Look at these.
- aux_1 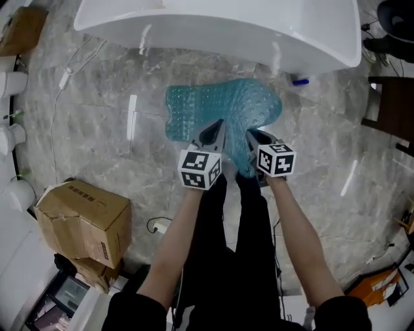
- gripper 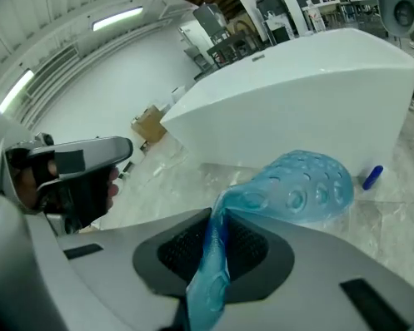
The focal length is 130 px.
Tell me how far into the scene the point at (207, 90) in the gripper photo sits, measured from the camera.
1.1 metres
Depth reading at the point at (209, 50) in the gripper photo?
2.1 metres
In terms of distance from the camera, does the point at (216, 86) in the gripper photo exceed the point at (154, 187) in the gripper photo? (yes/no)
no
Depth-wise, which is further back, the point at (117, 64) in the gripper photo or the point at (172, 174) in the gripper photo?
the point at (117, 64) in the gripper photo
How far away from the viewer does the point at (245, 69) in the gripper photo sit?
0.8 metres
